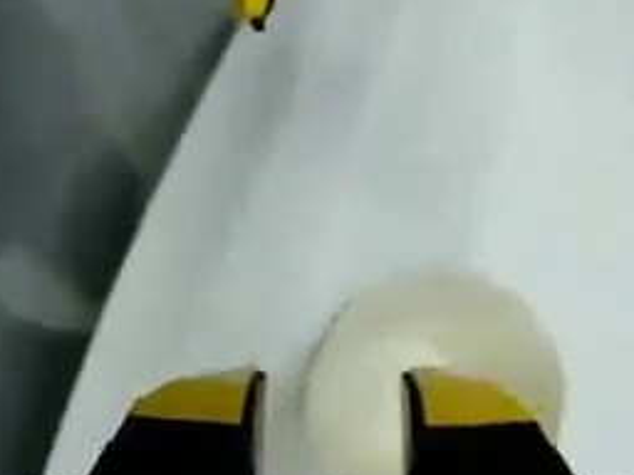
**Question:** Estimate depth: the point at <476, 270>. [inches]
**Answer:** 10.2 inches

**Question:** If I'm looking through this camera, how far away is the point at <555, 40>? [inches]
**Answer:** 11.9 inches

**Question:** Along the viewing direction, how far away is the point at <40, 169>? [inches]
**Answer:** 9.0 inches

**Question:** I need to know which of the point at <107, 70> and the point at <563, 33> is farther from the camera.
**Answer:** The point at <563, 33>

**Question:** is the camera less than 4.3 inches away from the point at <508, 233>
Return a boolean.
**Answer:** False

**Question:** What is the depth value of the point at <444, 97>? [inches]
**Answer:** 11.2 inches

